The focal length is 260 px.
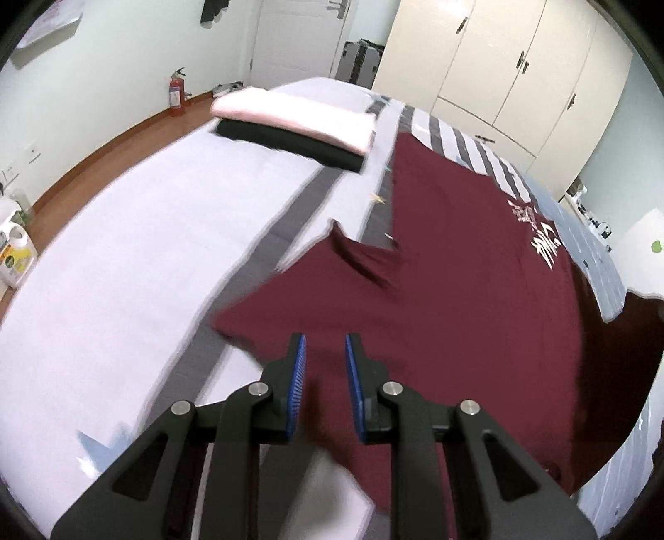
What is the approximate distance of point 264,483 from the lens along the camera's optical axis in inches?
5.35

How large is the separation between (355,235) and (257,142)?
0.258 m

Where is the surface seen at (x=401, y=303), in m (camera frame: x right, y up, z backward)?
(0.078, -0.033, -0.252)

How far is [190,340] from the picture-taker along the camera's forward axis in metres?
0.190

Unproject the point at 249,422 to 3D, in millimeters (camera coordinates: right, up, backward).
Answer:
(-22, -43, -61)

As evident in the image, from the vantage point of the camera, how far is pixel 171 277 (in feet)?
0.720

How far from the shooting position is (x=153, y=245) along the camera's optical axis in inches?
9.23

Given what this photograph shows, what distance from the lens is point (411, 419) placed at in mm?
62

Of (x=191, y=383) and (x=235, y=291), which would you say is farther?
(x=235, y=291)

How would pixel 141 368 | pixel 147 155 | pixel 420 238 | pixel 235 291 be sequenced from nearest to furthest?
pixel 141 368 → pixel 235 291 → pixel 420 238 → pixel 147 155

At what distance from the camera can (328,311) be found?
0.230 m

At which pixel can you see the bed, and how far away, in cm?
[124, 258], 21.6 cm

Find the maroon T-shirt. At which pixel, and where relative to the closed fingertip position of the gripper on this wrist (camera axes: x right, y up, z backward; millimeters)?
(456, 290), offset (159, 11, -149)

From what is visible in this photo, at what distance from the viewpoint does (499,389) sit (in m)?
0.213

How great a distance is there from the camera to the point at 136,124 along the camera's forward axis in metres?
1.105

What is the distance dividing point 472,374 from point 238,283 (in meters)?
0.258

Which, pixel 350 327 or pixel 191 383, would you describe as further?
pixel 350 327

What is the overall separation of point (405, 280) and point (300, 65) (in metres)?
2.212

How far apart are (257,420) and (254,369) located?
133mm
